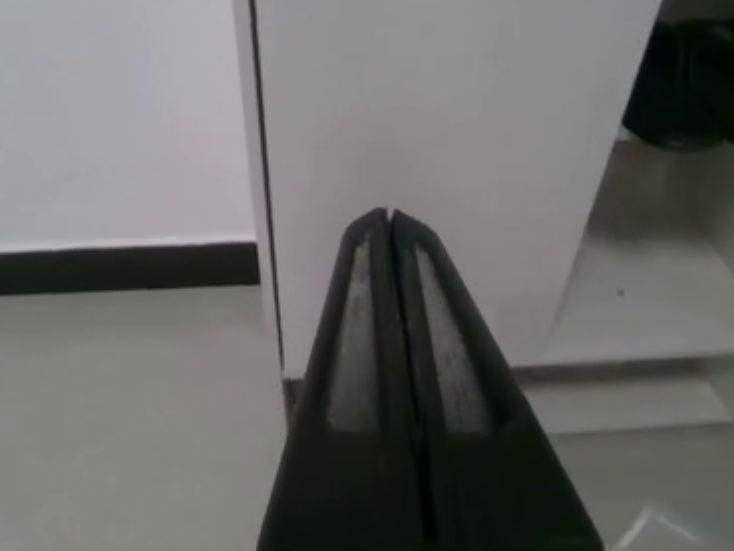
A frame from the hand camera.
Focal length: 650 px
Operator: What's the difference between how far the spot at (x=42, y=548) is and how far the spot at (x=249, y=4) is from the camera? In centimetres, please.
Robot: 25.6 cm
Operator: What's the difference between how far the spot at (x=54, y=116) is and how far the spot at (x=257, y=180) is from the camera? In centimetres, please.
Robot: 24.6 cm
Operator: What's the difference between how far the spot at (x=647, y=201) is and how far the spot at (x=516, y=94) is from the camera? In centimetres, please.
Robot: 35.8 cm
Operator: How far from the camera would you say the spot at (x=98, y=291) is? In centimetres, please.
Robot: 79.8 cm
